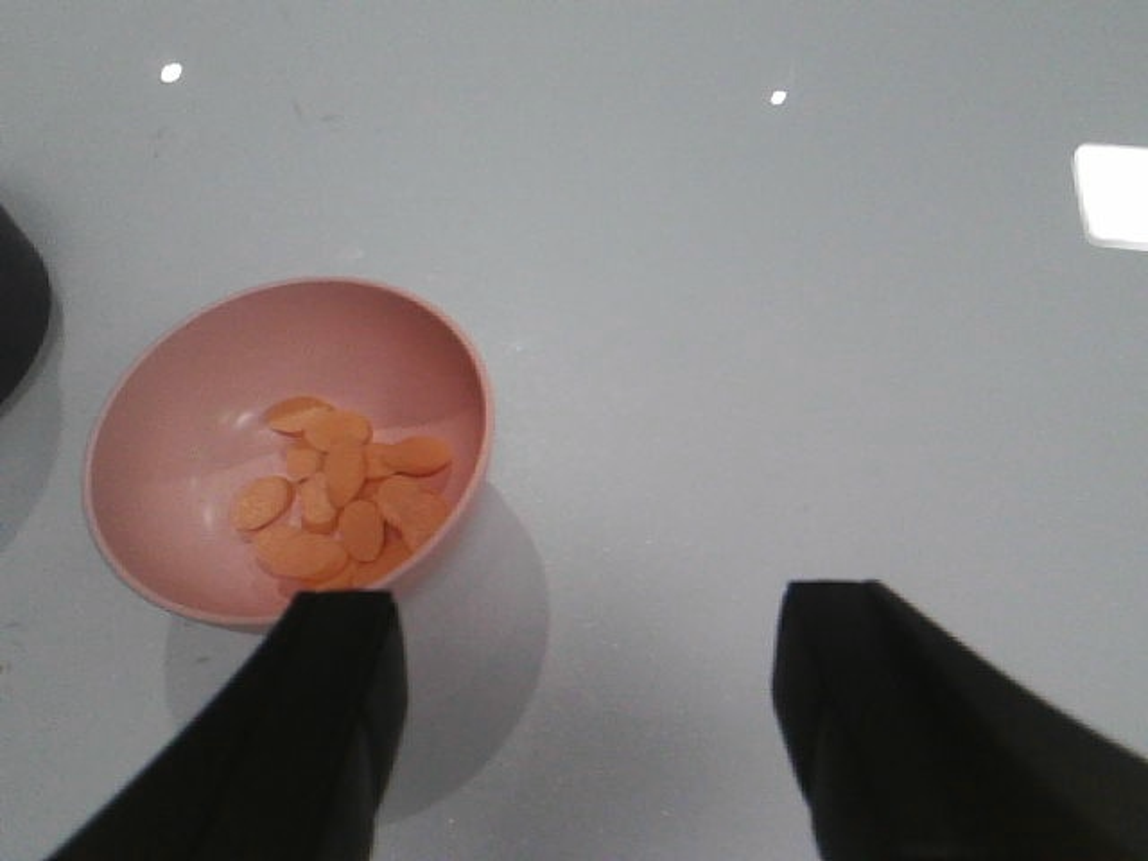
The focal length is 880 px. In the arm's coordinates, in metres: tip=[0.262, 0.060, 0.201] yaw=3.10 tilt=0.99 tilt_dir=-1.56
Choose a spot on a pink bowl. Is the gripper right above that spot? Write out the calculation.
Pink bowl: at (182, 438)
Where the gripper would land: below the picture
Error right in the picture: about -0.160 m
Error up in the picture: about 0.142 m
Picture right, in the arm's axes = (cos(yaw), sin(yaw)) = (cos(3.10), sin(3.10)) = (-0.999, 0.042)
Picture up, in the arm's axes = (-sin(yaw), cos(yaw)) = (-0.042, -0.999)
Move = error right * picture right + error up * picture up = -0.160 * (-0.999, 0.042) + 0.142 * (-0.042, -0.999) = (0.154, -0.149) m
Goal = tip + move = (0.262, 0.060) + (0.154, -0.149) = (0.416, -0.089) m
Distance to move = sqrt(0.154^2 + (-0.149)^2) = 0.214 m
Lined up (within 0.02 m)? 0.214 >= 0.02, so no
